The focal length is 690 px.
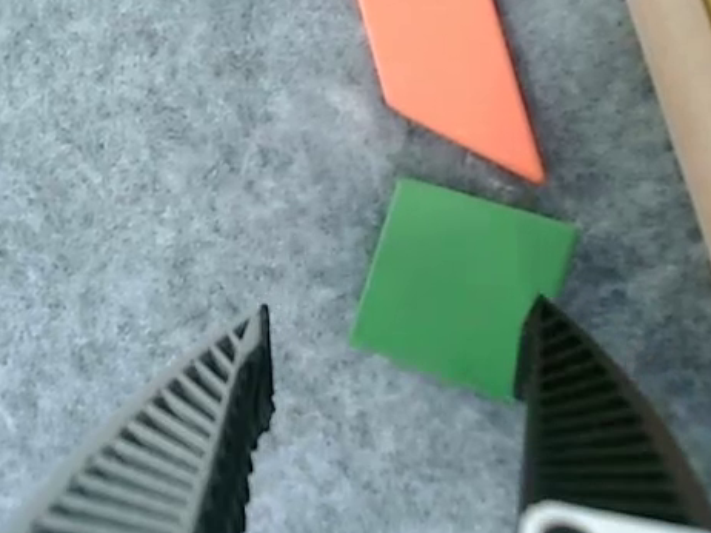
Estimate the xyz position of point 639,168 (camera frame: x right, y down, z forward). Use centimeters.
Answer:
(5.5, -1.9, 13.6)

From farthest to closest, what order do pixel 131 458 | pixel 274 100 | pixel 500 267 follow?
1. pixel 274 100
2. pixel 500 267
3. pixel 131 458

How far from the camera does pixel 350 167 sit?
0.150 meters

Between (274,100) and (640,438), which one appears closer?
(640,438)

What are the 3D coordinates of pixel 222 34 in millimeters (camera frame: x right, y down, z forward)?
(-30, -53, 156)

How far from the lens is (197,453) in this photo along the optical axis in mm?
88

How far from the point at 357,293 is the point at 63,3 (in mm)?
101

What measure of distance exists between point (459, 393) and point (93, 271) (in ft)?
0.296

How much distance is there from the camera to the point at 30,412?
0.170 metres

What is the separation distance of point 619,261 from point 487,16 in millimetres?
54

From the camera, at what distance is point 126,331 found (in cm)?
16.4

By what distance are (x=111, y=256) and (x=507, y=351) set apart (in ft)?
0.308

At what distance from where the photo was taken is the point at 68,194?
16.7cm

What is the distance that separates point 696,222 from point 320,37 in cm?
8.5

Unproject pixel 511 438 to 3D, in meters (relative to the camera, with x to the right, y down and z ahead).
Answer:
(0.032, 0.035, 0.143)

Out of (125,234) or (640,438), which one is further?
(125,234)

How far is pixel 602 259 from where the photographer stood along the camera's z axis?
0.138m

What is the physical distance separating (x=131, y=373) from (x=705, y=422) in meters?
0.122

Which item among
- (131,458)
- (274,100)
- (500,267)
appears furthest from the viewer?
(274,100)

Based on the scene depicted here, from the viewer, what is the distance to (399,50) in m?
0.138

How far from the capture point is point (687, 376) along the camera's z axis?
0.443ft

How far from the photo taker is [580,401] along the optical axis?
0.326ft
